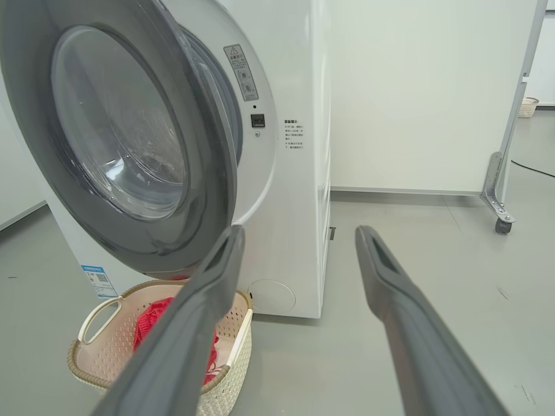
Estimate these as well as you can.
point (377, 149)/point (474, 247) farther from lens - point (377, 149)
farther object (point (293, 19) | point (25, 148)) - point (25, 148)
Euclidean point (474, 247)–point (293, 19) - 84.1 centimetres
farther-by point (334, 137) vs point (500, 286) - 32.6 centimetres
point (377, 172) distance from viewpoint - 104.9 centimetres
true distance point (500, 286) to point (25, 148) - 111.0 centimetres
d(point (377, 172), point (377, 149)) - 8.6 centimetres
